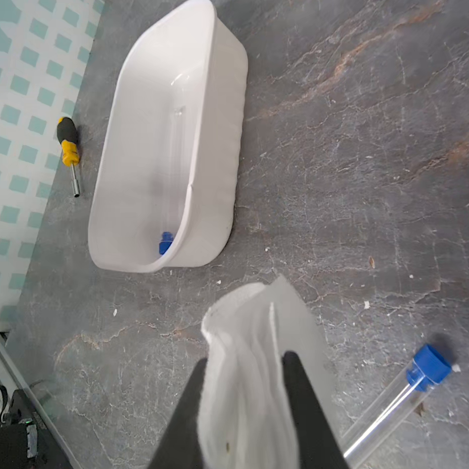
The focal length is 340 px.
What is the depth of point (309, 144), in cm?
27.6
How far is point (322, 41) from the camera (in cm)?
29.4
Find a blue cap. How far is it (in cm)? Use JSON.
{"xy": [429, 369], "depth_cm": 18.2}
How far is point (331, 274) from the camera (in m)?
0.237
